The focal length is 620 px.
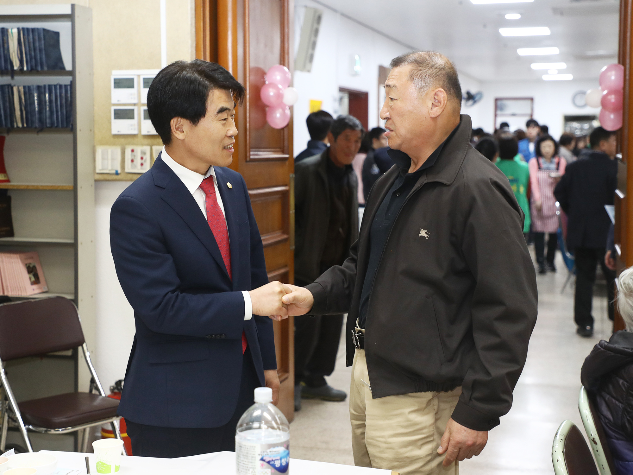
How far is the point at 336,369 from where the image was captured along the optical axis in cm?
497

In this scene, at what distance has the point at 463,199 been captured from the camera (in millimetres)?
1648

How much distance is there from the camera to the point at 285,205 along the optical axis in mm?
3706

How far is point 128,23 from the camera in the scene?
10.3ft

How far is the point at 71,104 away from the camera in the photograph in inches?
124

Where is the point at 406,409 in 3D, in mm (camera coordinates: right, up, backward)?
(252, -481, -1739)

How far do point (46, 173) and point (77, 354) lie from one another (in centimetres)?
105

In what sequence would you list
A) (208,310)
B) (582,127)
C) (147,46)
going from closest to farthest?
(208,310) < (147,46) < (582,127)

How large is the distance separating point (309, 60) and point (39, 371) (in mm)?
5058

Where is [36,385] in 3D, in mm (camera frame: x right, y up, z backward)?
(-1576, -834, -3483)

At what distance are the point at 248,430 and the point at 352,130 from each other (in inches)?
116

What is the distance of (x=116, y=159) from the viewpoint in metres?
3.22

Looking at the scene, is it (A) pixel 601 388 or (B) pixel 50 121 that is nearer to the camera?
(A) pixel 601 388

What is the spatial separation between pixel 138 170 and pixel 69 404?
3.89 feet

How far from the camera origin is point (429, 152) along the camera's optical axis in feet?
5.90

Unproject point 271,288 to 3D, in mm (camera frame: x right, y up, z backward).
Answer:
(-132, -150, -1808)

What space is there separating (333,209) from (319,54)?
4.40 meters

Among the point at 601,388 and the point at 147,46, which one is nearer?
the point at 601,388

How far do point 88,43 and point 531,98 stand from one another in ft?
60.9

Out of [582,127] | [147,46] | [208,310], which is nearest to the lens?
[208,310]

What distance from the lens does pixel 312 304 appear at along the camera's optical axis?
2019mm

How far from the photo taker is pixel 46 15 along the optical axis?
121 inches

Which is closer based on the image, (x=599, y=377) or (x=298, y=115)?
(x=599, y=377)
